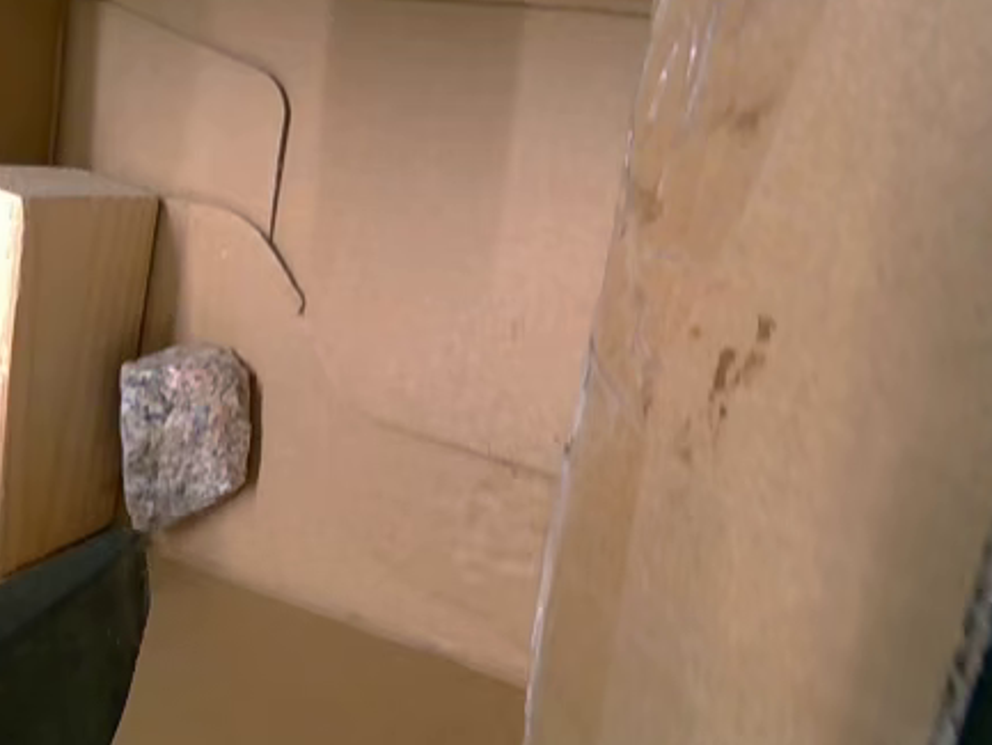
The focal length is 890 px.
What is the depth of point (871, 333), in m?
0.090
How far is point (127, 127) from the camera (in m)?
0.302
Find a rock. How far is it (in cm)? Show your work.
Pixel: (182, 395)
Edges: (122, 439), (250, 433)
Span in the image = √((250 − 122)² + (439 − 433)²) = 128 px
Physical span ≈ 4.0 cm
Distance = focal length × physical span ÷ span in the image = 890 × 4.0 ÷ 128 = 27.8 cm
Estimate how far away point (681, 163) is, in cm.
12.4
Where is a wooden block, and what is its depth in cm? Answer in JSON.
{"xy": [35, 251], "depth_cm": 25.3}
